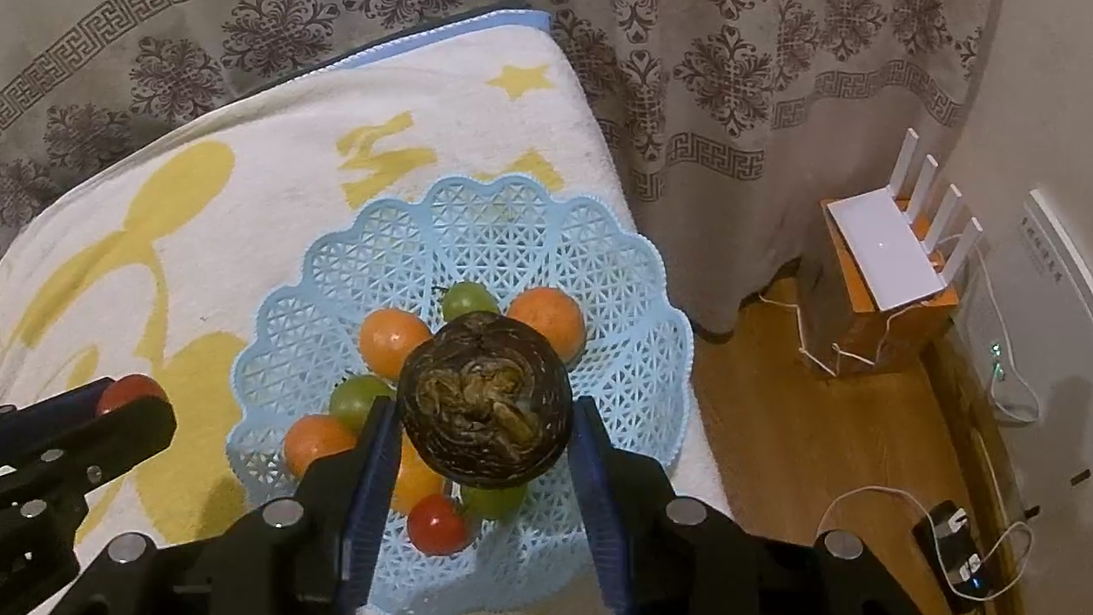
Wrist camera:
- The orange box at 876,341 doesn't move, so does the dark brown round fruit at 484,411 have to travel farther from the camera or closer to the camera to get to it?
A: closer
B: farther
- B
- Left or right: which way does the light blue lattice basket at 625,317 travel to reach the orange box at 876,341 in this shot?
A: left
B: right
- B
- In the wrist camera image, does the dark brown round fruit at 484,411 need to be moved right or left to be at the orange box at 876,341?
A: left
B: right
- B
- Does the dark brown round fruit at 484,411 measure narrower than 9.3 cm?
A: No
B: Yes
- B
